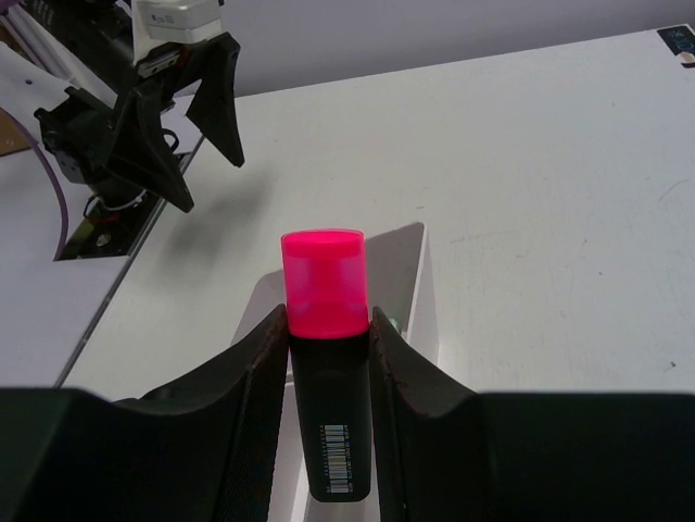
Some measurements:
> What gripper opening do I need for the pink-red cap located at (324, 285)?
2.6 cm
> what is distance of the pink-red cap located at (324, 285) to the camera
13.1 cm
